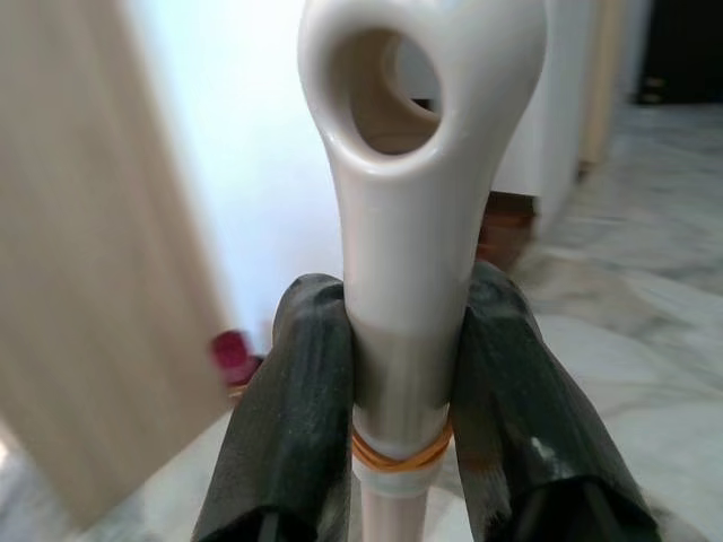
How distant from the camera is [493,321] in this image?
7.4 centimetres

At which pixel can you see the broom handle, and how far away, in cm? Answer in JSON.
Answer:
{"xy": [414, 226], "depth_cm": 6.5}

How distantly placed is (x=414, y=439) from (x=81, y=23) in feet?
3.447

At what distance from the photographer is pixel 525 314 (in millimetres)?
79

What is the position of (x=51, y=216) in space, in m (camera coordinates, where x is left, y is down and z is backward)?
(0.585, -0.100, -0.854)

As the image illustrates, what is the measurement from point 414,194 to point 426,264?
0.036 feet

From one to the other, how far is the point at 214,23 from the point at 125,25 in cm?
17.9

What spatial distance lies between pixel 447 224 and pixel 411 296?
0.013 metres

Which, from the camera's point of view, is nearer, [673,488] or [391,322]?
[391,322]

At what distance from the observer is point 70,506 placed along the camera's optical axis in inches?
38.20

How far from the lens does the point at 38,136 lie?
0.828m

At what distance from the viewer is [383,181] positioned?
0.063 m

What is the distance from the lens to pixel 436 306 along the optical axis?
0.073 m

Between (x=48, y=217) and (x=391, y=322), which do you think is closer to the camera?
(x=391, y=322)

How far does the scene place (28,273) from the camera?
83.7cm

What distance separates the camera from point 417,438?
0.091m

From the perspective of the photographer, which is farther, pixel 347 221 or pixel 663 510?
pixel 663 510

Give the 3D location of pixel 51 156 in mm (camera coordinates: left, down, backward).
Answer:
(577, -209, -843)
